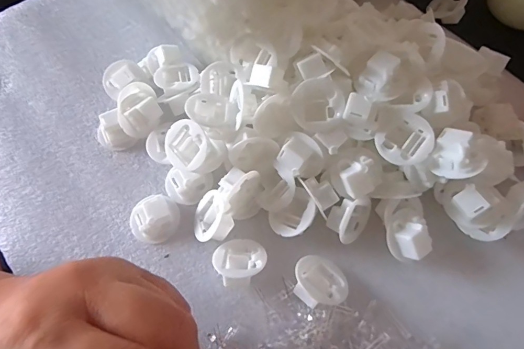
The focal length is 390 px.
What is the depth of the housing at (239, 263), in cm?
24.6
